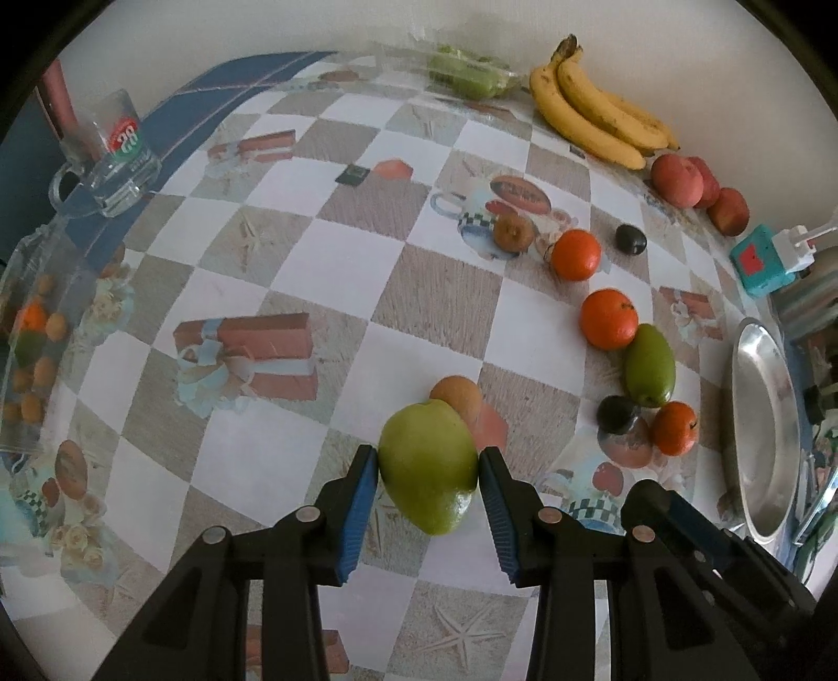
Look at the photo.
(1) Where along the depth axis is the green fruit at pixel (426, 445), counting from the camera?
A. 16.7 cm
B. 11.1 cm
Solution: B.
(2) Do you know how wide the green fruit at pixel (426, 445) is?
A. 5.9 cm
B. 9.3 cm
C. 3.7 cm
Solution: C.
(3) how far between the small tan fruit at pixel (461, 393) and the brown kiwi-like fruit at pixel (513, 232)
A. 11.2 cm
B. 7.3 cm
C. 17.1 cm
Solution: A.
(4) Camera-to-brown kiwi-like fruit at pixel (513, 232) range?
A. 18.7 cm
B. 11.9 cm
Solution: A.
